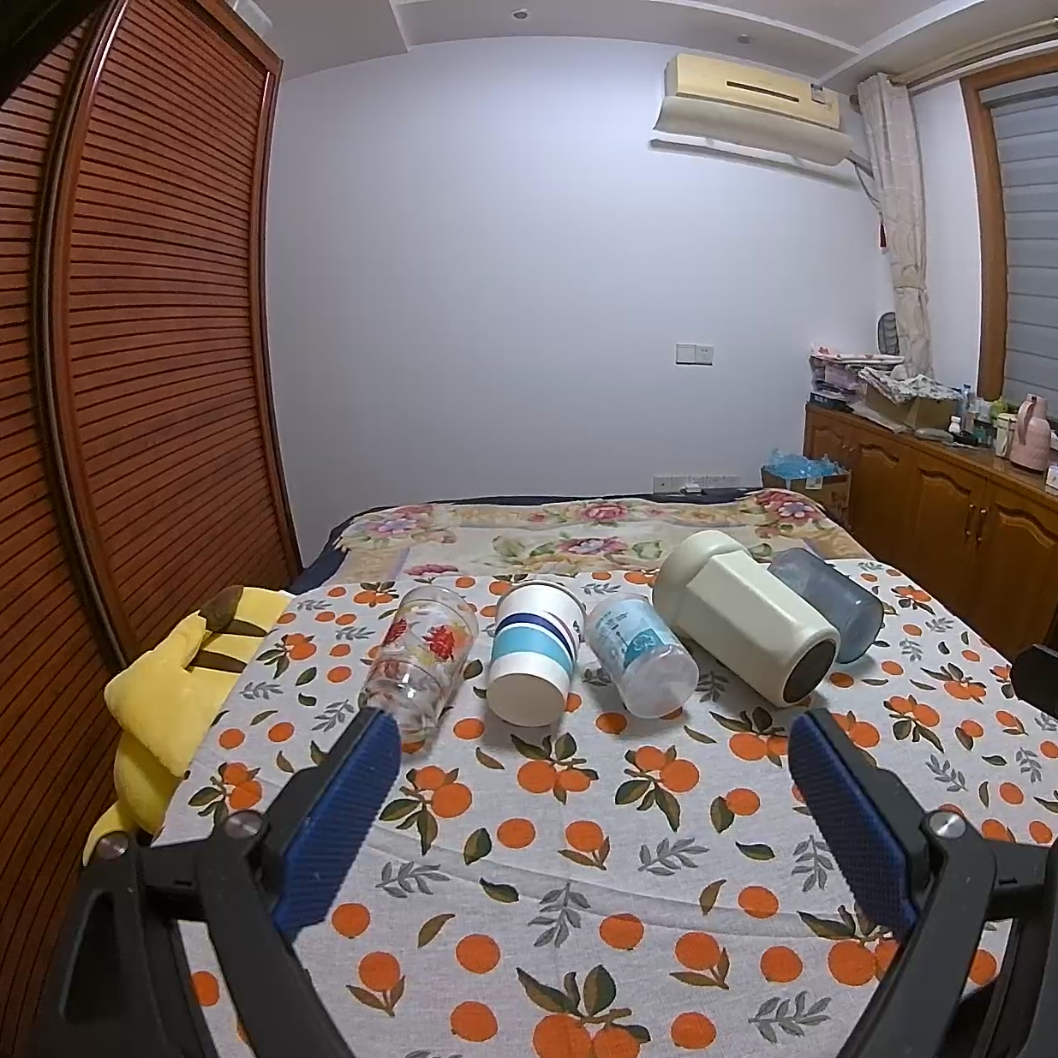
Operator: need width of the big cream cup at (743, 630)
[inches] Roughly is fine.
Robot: Just about 3 in.
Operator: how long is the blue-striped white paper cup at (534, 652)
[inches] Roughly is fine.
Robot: close to 4 in
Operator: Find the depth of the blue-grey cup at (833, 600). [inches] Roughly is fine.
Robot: Maybe 15 in.
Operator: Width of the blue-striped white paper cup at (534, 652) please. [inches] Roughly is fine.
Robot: I'd estimate 2 in.
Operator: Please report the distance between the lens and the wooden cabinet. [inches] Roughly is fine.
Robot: It's roughly 51 in from the lens.
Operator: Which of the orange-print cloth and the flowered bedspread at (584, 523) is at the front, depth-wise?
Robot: Closer: the orange-print cloth
